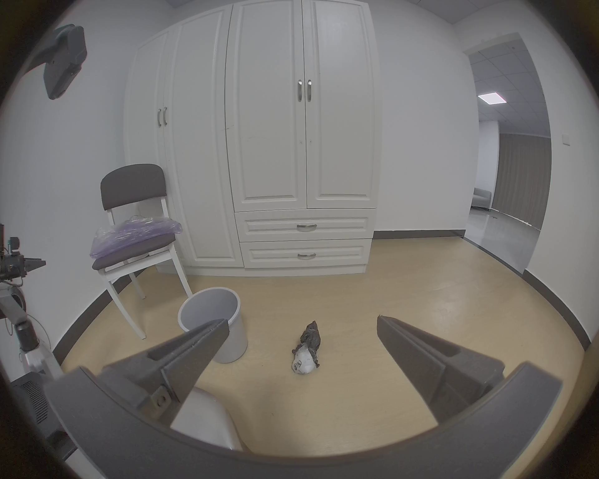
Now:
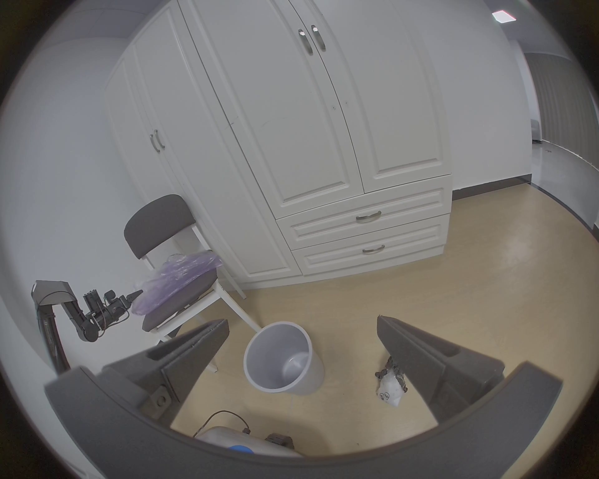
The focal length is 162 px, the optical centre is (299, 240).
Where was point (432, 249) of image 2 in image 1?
[355, 266]
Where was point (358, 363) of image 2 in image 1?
[278, 341]
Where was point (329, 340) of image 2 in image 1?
[256, 321]
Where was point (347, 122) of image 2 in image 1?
[307, 155]
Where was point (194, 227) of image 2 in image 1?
[162, 200]
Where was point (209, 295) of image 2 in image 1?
[161, 254]
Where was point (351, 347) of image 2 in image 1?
[274, 328]
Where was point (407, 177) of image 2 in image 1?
[341, 203]
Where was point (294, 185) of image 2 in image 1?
[257, 188]
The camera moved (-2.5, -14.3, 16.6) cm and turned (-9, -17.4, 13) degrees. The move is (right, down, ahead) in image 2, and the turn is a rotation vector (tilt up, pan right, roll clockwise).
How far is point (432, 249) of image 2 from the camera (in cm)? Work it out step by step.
In image 1: (355, 266)
Lens distortion: too large to triangulate
Depth ~ 69.7 cm
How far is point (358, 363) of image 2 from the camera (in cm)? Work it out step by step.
In image 1: (278, 341)
Lens distortion: too large to triangulate
Depth ~ 49.7 cm
